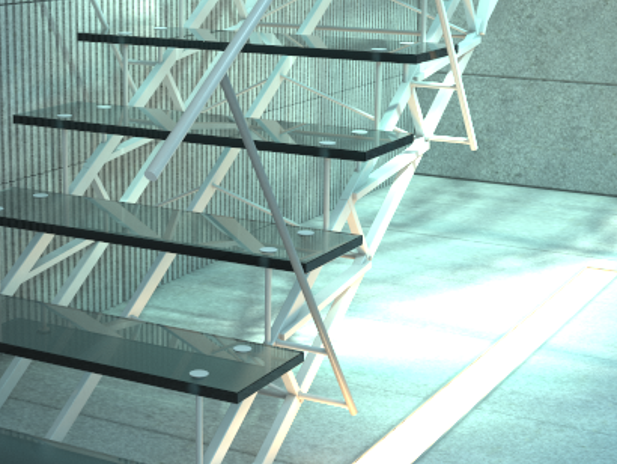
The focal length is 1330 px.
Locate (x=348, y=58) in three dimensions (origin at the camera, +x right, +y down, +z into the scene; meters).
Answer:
(0.08, -0.35, 2.70)

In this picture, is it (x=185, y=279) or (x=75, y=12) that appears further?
(x=185, y=279)

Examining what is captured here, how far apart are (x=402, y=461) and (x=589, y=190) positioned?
2552 millimetres

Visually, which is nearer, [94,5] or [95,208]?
[95,208]

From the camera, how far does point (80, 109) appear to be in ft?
9.57

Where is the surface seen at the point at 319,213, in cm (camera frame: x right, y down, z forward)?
(4, -6, 450)

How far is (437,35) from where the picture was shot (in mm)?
2960

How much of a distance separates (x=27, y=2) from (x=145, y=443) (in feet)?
3.50

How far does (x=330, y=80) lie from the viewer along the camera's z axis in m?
4.44

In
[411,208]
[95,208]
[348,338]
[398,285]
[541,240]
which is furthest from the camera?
[411,208]

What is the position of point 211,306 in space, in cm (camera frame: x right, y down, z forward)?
(-25, 19, 349)

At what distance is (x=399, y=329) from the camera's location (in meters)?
3.34

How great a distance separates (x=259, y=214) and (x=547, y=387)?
1.40 meters

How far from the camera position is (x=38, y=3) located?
9.91 ft

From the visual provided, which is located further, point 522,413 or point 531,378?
point 531,378

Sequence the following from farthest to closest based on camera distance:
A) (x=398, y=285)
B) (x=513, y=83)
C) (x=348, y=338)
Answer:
(x=513, y=83)
(x=398, y=285)
(x=348, y=338)

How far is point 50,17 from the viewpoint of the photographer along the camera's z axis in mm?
3071

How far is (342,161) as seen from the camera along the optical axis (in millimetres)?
4605

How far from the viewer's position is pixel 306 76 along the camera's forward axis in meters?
4.28

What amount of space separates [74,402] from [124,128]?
59 centimetres

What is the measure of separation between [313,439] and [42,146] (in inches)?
38.8

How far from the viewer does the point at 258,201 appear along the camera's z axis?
13.4ft

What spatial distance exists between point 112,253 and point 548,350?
1116mm
